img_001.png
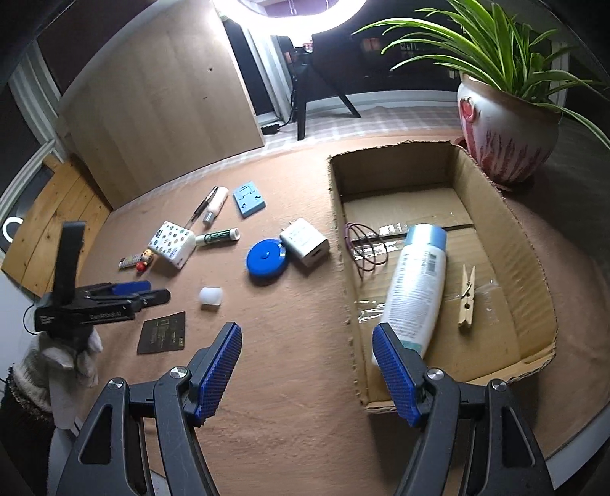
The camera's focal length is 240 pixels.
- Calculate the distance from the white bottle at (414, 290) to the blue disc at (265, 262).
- The segment joining the white bottle at (414, 290) and the blue disc at (265, 262) has a length of 16.0 cm.
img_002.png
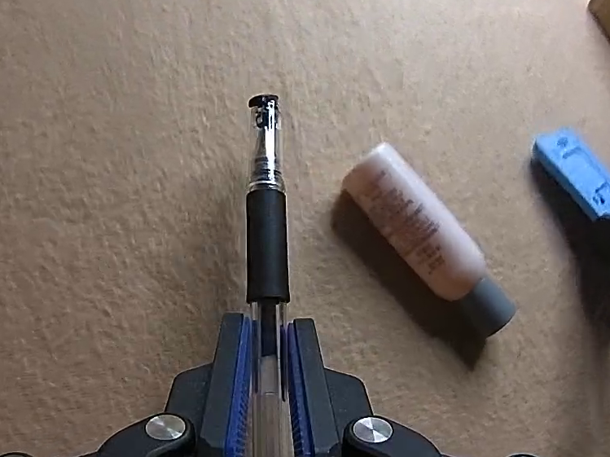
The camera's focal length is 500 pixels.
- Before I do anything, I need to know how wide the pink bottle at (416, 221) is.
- From the image, the width of the pink bottle at (416, 221) is estimated at 2.1 cm.
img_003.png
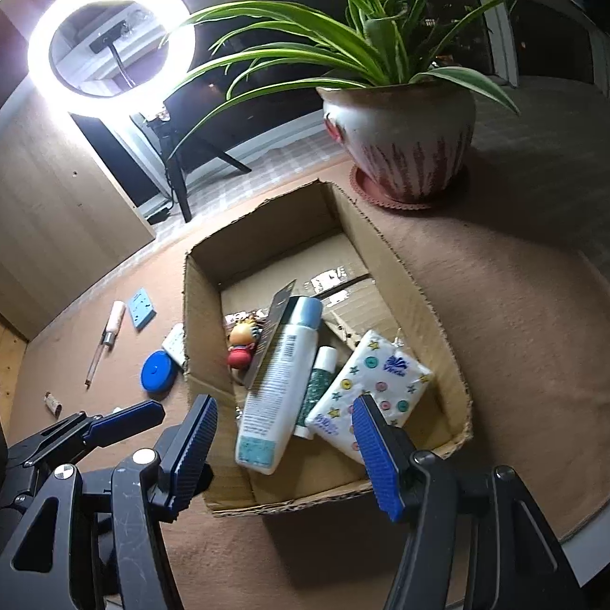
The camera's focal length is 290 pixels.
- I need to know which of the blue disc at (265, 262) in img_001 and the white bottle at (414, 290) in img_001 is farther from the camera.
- Of the blue disc at (265, 262) in img_001 and the white bottle at (414, 290) in img_001, the more remote from the camera is the blue disc.
